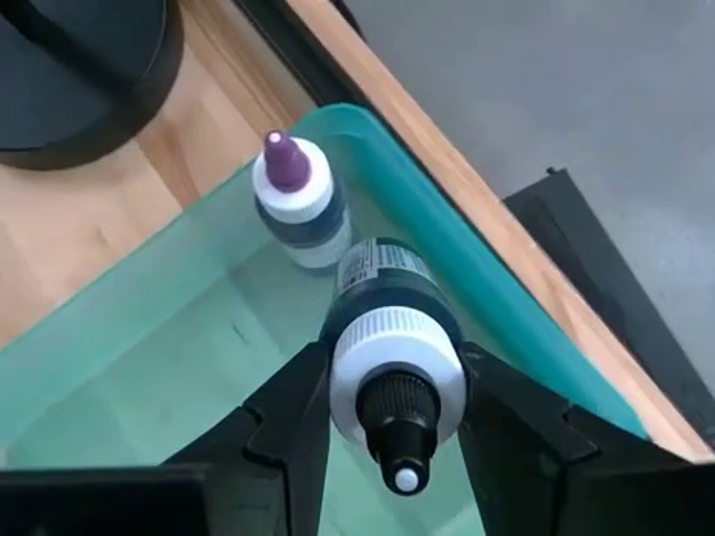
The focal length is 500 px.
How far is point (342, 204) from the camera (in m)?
0.193
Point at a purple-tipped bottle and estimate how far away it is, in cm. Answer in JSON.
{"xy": [296, 189], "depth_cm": 16.8}
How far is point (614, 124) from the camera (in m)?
1.172
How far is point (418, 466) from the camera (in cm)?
7.5
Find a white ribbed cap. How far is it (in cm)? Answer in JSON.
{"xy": [397, 334], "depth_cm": 9.0}
